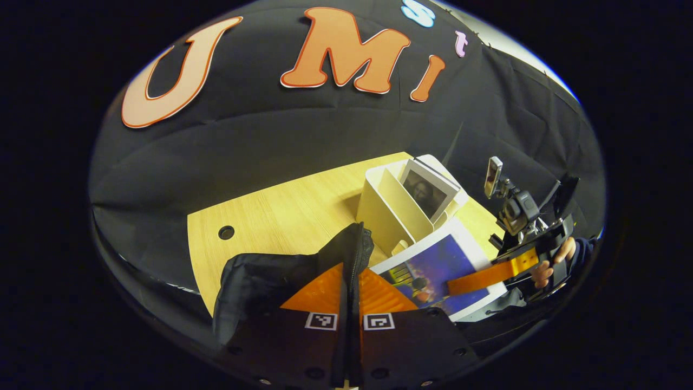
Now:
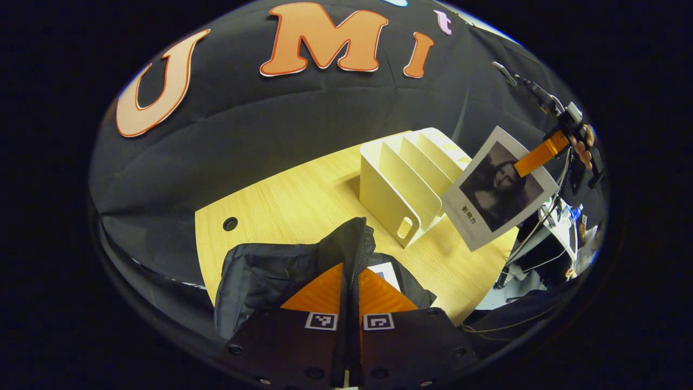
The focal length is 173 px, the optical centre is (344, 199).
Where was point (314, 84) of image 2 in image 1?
[328, 101]
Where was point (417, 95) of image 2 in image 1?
[417, 120]
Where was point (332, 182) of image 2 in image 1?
[330, 200]
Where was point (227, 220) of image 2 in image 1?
[222, 228]
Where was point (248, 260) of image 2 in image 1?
[248, 270]
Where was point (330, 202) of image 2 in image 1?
[329, 220]
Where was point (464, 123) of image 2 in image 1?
[455, 148]
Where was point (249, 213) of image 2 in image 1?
[246, 223]
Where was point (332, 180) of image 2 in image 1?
[330, 197]
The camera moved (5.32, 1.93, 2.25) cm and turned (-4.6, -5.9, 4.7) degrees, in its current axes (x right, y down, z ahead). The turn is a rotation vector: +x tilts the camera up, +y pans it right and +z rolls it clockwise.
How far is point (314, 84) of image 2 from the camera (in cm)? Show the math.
Same point in image 1: (328, 101)
Lens distortion: too large to triangulate
Estimated depth: about 40.0 cm
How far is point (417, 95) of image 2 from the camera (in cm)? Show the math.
Same point in image 1: (417, 120)
Lens distortion: too large to triangulate
Estimated depth: about 63.6 cm
